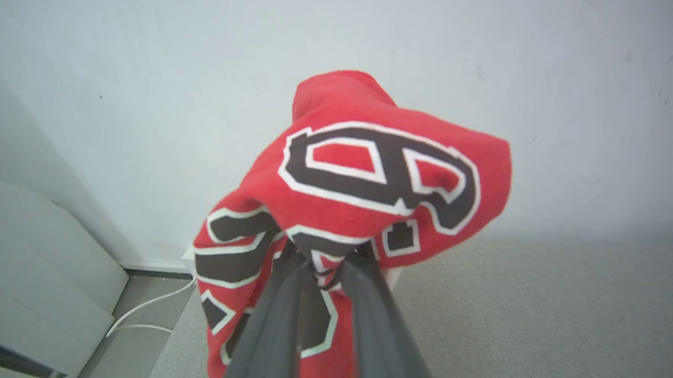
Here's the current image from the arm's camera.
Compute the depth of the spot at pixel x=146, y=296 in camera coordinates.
78.7 centimetres
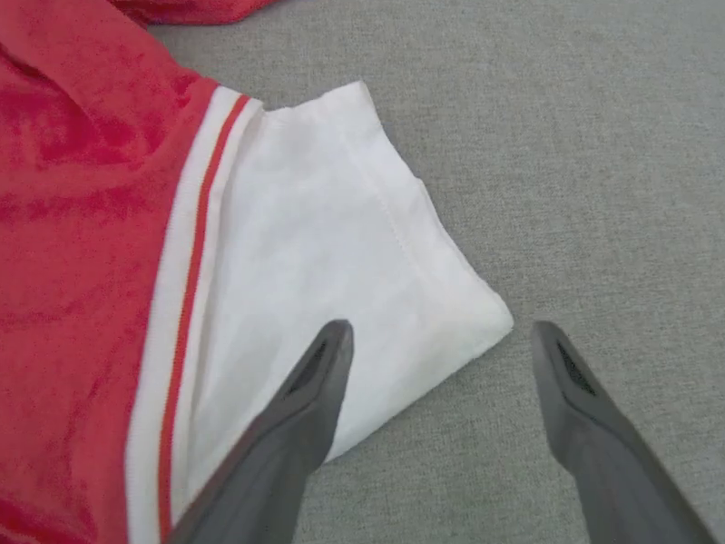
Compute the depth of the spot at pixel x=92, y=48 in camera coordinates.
18.3 centimetres
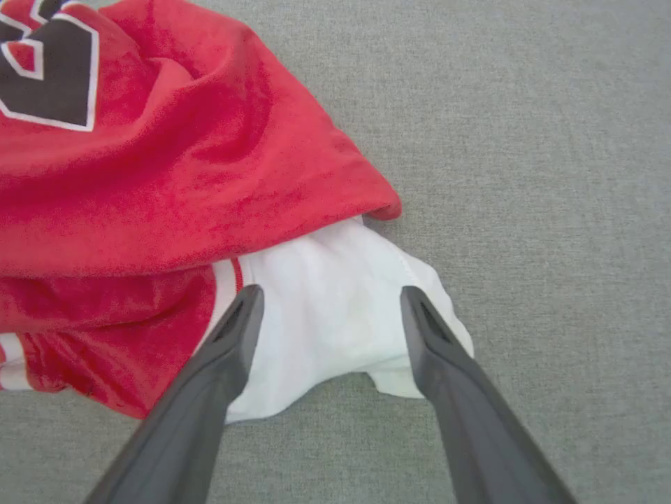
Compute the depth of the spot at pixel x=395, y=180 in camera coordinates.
17.6 centimetres
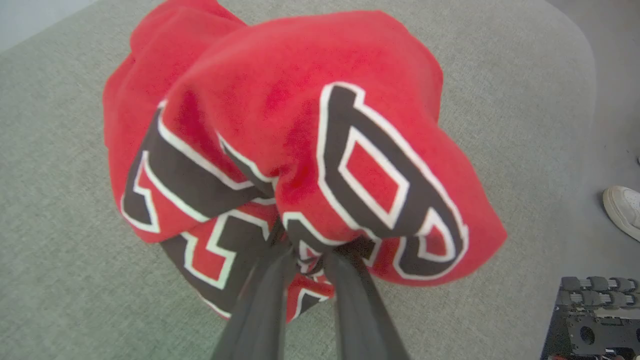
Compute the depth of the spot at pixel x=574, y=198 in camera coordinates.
19.8 centimetres
